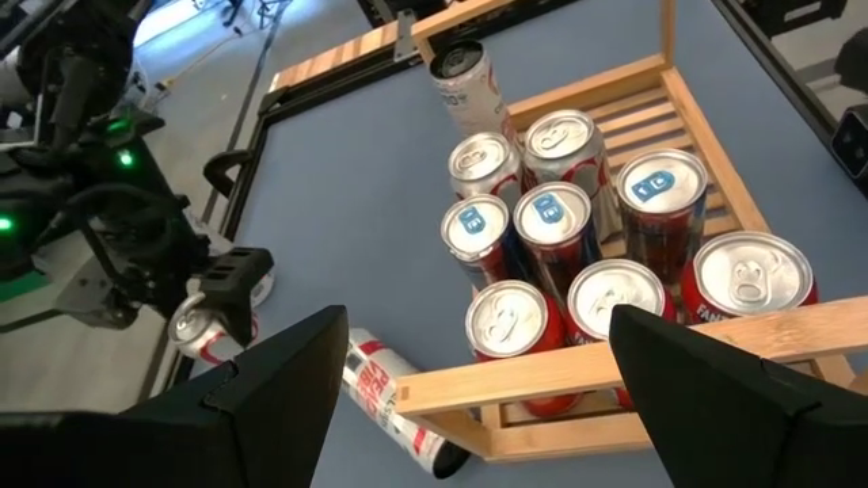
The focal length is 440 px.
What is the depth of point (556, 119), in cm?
36.3
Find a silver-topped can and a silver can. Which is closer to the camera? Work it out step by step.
Silver-topped can: pixel (749, 275), depth ~ 23.8 cm
Silver can: pixel (463, 69), depth ~ 39.6 cm
Compare the depths: 23.8 < 39.6
Closer to the camera: silver-topped can
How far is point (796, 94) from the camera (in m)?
0.444
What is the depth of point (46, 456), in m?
0.036
